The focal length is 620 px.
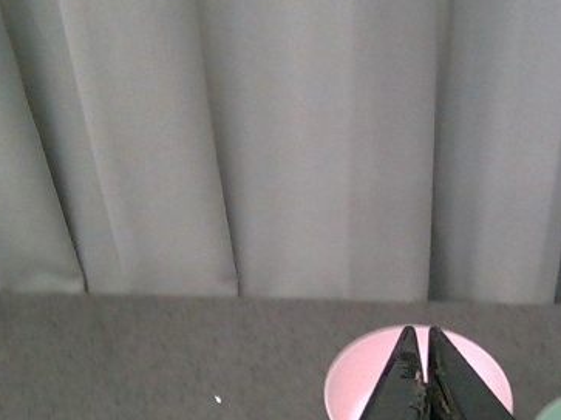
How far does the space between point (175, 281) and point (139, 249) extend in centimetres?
4.6

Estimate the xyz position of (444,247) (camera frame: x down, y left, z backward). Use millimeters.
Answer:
(34, -147, -539)

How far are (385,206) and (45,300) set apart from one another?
32.5 centimetres

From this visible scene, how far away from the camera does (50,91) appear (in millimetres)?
503

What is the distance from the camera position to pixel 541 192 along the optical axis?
0.466 metres

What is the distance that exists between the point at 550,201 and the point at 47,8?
0.407 meters

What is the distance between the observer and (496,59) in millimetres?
435

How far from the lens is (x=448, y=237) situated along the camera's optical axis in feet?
1.748

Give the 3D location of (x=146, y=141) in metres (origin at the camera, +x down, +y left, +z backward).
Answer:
(-0.052, 0.100, -0.479)

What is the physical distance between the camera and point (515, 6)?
409mm

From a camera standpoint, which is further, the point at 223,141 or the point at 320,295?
the point at 320,295

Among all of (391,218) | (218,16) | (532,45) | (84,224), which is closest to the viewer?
(532,45)

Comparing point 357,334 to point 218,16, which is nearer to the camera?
point 218,16

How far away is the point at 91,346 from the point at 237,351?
12.2 centimetres

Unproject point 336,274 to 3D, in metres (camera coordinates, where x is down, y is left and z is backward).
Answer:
(0.056, -0.050, -0.540)

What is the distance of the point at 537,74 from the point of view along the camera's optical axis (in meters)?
0.422

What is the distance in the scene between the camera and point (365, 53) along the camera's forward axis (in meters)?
0.422

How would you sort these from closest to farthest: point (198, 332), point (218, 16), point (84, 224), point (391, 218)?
point (218, 16)
point (391, 218)
point (198, 332)
point (84, 224)

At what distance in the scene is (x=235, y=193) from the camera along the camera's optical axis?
0.526 m

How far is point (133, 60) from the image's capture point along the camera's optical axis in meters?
0.442

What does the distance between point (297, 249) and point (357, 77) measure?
17.0 centimetres

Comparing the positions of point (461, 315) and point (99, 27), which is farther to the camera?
point (461, 315)

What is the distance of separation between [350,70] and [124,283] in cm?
29.4
